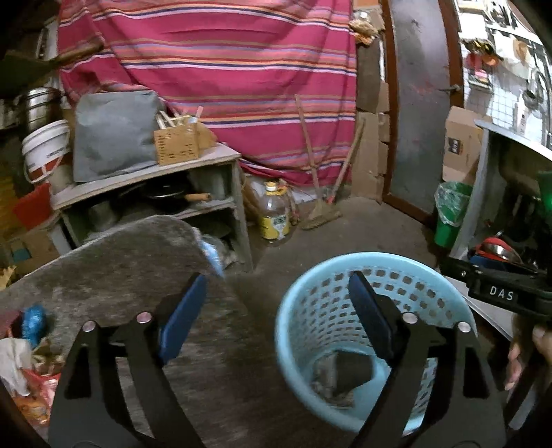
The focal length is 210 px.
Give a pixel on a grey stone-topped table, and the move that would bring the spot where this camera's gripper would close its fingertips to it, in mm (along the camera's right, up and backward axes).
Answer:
(104,262), offset (-318, -44, -162)

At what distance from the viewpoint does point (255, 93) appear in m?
1.009

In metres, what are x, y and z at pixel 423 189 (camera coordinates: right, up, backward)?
(1.030, 0.212, -1.225)

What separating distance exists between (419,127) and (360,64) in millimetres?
654

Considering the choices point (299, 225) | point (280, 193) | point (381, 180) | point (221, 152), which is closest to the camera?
point (221, 152)

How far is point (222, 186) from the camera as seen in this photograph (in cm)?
80.4

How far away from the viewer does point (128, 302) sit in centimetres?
22.5

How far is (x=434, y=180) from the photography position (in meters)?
1.123

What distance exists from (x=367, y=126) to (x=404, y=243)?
899 mm

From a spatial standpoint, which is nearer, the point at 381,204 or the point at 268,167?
the point at 268,167

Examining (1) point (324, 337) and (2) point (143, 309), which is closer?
(2) point (143, 309)

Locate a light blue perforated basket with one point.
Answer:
(345, 276)

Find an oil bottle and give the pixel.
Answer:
(274,214)

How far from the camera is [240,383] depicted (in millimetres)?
146

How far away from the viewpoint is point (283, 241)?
118.3 cm

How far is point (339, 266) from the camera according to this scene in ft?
0.930

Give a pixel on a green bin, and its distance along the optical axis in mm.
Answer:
[449, 214], 717 mm

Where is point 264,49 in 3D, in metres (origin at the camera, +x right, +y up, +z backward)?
(-0.068, 0.954, -0.907)

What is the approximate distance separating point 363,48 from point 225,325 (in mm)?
1849

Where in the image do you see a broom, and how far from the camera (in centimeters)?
(317, 207), 135.9 centimeters

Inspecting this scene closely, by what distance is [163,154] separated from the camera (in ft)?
2.137

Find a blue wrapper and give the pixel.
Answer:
(33, 319)

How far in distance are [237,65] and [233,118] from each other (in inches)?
11.89
